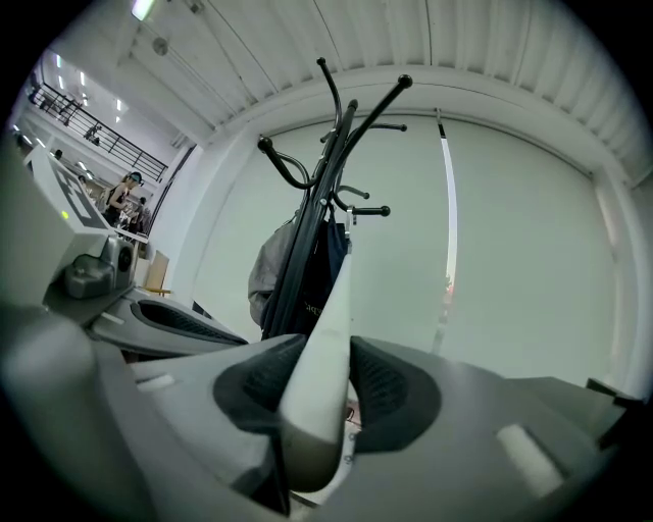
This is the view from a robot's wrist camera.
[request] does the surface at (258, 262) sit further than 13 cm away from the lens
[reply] Yes.
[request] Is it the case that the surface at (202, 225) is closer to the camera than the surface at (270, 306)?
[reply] No.
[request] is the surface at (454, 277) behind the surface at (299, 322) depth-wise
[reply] Yes.
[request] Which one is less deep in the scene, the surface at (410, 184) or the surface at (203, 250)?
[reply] surface at (410, 184)
